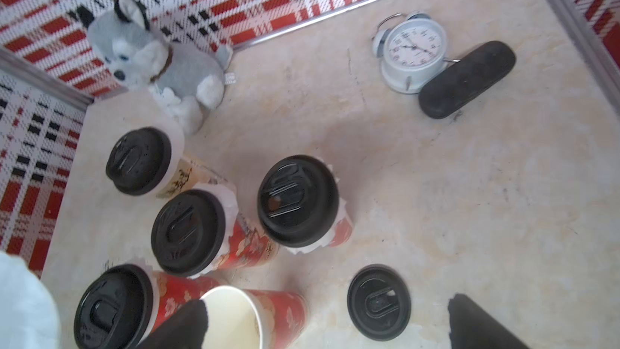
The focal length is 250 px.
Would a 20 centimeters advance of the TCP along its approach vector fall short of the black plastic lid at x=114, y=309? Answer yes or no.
no

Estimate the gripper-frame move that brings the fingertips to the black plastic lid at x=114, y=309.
left 22.4 centimeters, then down 14.8 centimeters, then forward 11.3 centimeters

